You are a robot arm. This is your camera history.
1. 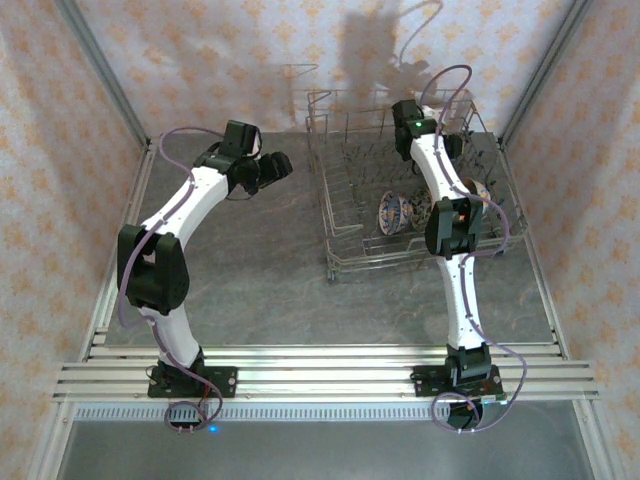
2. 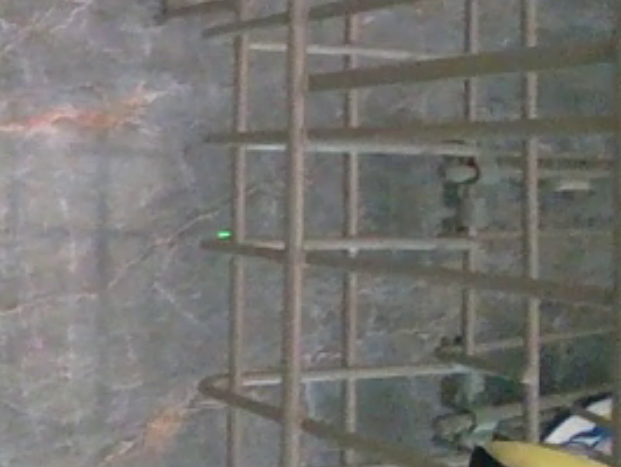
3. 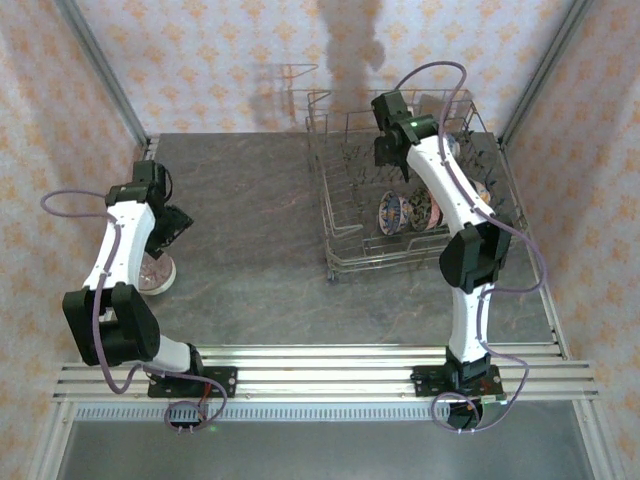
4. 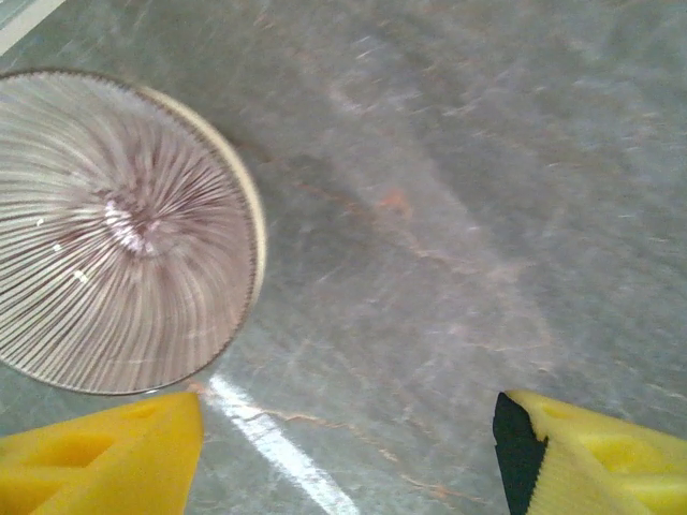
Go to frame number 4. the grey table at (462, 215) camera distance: 228 mm
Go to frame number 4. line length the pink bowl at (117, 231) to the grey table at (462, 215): 170 mm
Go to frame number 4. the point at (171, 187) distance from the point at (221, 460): 163 mm
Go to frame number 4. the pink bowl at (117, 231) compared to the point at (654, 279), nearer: the pink bowl at (117, 231)
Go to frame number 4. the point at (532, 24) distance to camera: 213 mm
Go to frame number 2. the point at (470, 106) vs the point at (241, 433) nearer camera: the point at (241, 433)
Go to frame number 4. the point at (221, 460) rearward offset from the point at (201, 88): 38 mm
